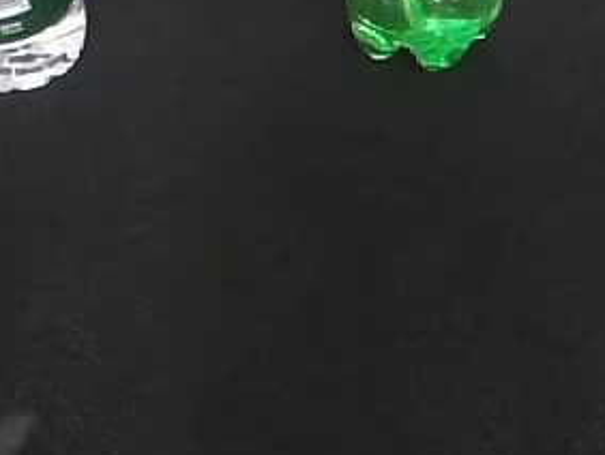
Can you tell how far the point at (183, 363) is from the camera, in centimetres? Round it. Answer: 33 centimetres
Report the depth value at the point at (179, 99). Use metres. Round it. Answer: 0.41 metres
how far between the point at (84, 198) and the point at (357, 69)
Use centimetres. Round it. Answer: 12 centimetres
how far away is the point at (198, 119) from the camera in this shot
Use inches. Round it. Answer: 16 inches
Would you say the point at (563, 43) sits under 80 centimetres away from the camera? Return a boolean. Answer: true
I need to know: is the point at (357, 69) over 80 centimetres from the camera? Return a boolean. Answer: false
